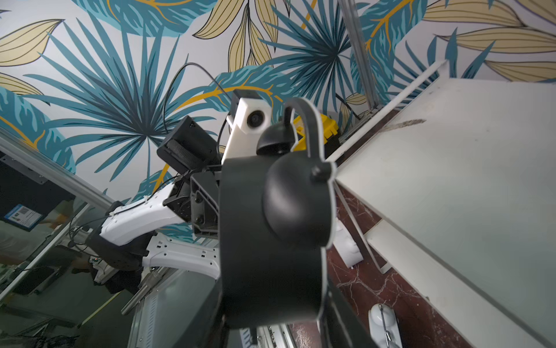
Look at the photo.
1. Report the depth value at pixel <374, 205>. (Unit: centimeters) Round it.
21 cm or so.
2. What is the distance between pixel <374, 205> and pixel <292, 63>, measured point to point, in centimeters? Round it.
roughly 61 cm
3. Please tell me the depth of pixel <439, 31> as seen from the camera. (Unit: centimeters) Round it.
Depth: 50 cm.
